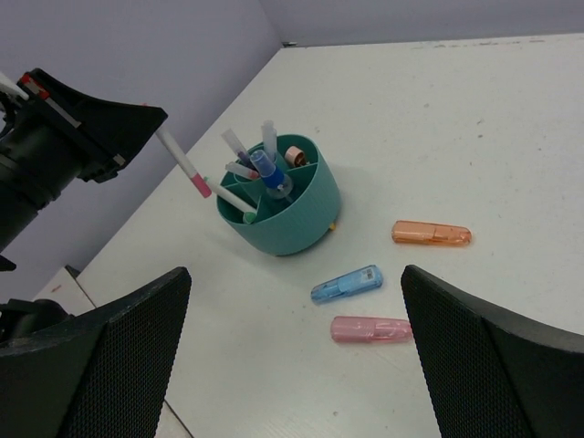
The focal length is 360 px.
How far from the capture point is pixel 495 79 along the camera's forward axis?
50.5 centimetres

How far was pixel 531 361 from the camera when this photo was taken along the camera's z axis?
6.6cm

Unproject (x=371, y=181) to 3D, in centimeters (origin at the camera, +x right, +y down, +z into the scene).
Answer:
(10.1, -6.0, 49.9)

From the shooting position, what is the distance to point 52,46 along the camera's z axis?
2.000 feet

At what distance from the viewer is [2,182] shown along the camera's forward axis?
0.268 meters

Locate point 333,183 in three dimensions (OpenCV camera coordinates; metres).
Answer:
(0.044, -0.052, 0.458)

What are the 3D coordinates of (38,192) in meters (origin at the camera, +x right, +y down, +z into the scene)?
(-0.208, -0.025, 0.283)

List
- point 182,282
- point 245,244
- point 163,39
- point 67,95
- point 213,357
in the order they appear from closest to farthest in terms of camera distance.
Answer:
point 182,282
point 67,95
point 213,357
point 245,244
point 163,39

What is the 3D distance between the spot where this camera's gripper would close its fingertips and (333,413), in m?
0.259

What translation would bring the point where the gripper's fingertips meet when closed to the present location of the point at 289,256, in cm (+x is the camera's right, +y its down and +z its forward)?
(-1.1, 2.6, 33.6)

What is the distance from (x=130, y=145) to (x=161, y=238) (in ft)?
1.107

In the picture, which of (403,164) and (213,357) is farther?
(403,164)

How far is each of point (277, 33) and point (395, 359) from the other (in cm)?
84.6

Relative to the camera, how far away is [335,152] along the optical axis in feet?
1.863

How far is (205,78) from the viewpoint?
0.818m

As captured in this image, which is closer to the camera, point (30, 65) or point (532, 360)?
point (532, 360)

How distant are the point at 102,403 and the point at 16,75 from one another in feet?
2.359

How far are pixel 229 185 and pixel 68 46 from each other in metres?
0.440

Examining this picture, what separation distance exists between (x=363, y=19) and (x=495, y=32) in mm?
257

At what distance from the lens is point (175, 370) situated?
0.461m

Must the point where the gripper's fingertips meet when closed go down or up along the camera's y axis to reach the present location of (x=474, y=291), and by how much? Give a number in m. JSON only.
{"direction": "down", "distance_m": 0.048}

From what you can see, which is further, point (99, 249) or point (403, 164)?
point (99, 249)

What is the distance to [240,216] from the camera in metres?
0.478

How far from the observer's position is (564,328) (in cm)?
30.3

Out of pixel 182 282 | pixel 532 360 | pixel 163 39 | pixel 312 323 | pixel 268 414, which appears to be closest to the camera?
pixel 532 360

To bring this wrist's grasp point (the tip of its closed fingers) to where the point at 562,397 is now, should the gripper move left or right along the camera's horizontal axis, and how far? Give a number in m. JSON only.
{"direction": "right", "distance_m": 0.045}

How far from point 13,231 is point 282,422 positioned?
11.69 inches
